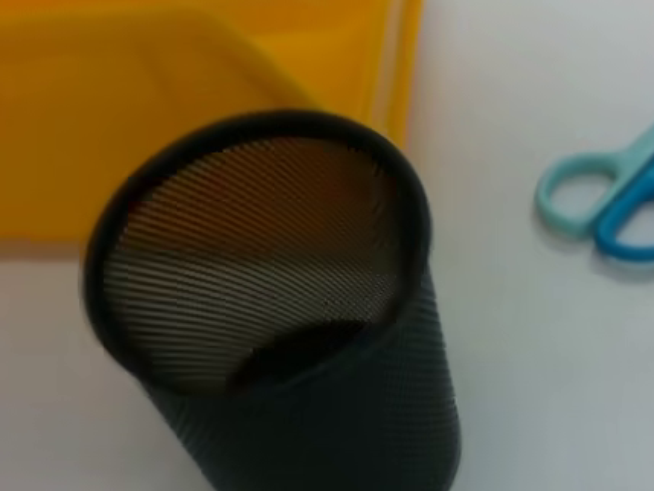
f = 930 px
<question>Please estimate how far the scissors at x=631, y=191 lies from the pen holder at x=276, y=351.
A) 0.130 metres
B) 0.192 metres</question>
<answer>A</answer>
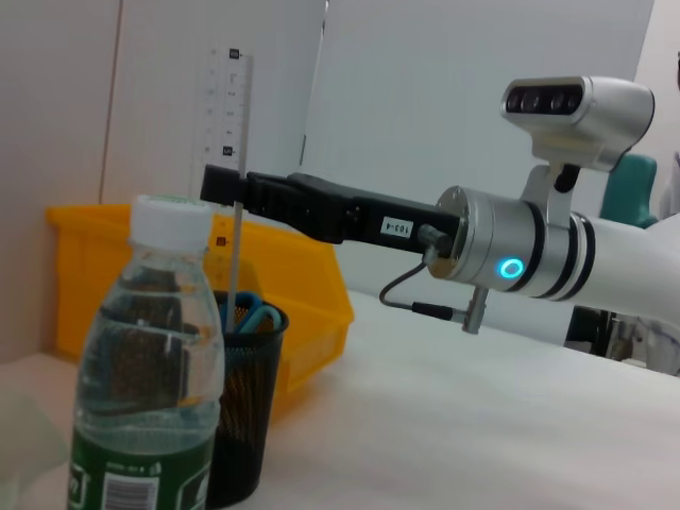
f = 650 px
<question>Please estimate how far the yellow bin at x=309, y=276 lies from the spot at x=650, y=339.
A) 2.848 metres
B) 1.509 metres</question>
<answer>B</answer>
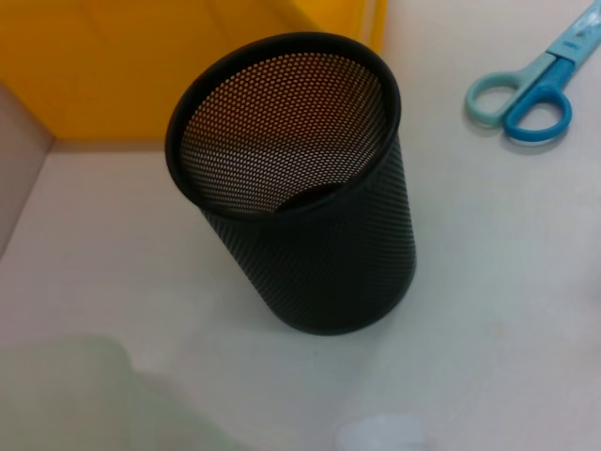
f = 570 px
<question>Please estimate how far the pen holder at x=300, y=188 lies from the scissors at x=531, y=94.
A) 0.126 metres
B) 0.062 metres</question>
<answer>A</answer>
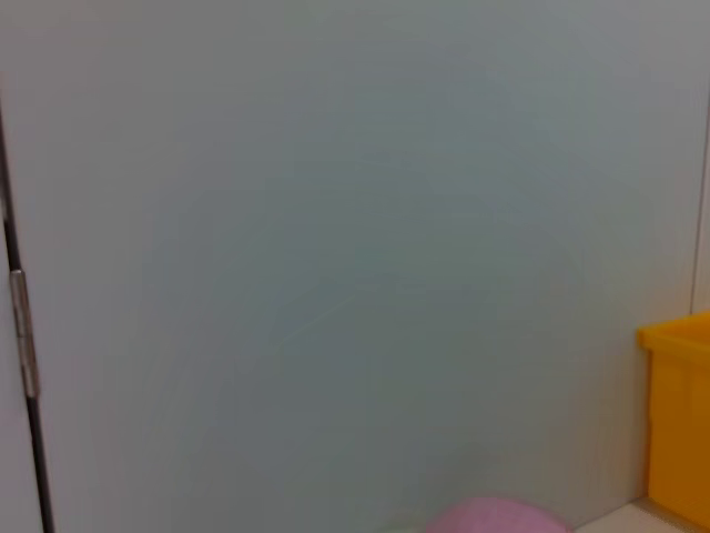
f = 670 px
<question>Please estimate how far the spot at x=493, y=424 lies from the small metal fitting at x=22, y=334.
A) 0.241 metres
B) 0.980 metres
C) 0.486 metres
D) 1.978 metres</question>
<answer>A</answer>
